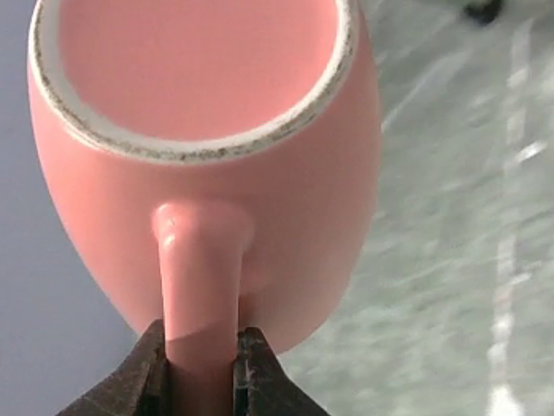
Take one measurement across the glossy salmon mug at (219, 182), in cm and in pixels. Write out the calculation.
Actual size ≈ 6.4 cm
Edges: (75, 245), (378, 114)
Apparent size = √((378 - 75)² + (245 - 114)²) = 330 px
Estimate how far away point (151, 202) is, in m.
0.105
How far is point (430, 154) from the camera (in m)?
0.347
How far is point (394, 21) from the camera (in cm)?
37.6
